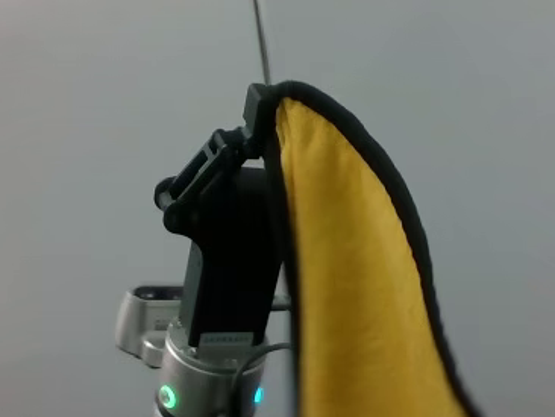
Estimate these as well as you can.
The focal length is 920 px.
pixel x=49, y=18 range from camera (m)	0.804
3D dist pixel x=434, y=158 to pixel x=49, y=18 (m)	0.346
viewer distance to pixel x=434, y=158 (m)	0.800
